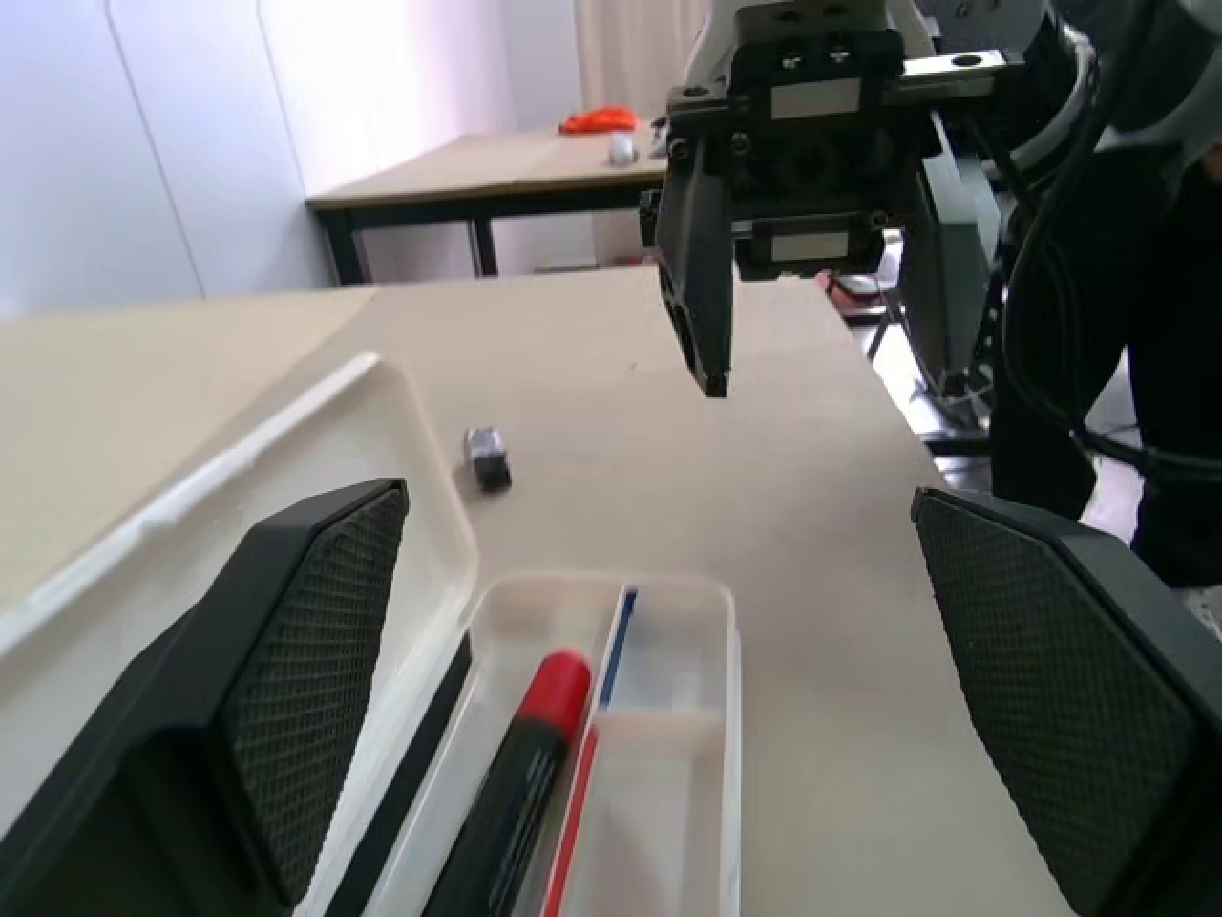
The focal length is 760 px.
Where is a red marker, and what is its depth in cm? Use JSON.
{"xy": [489, 854], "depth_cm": 17.5}
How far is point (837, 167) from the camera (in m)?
0.178
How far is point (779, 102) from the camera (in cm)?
16.8
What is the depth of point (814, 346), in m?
0.490
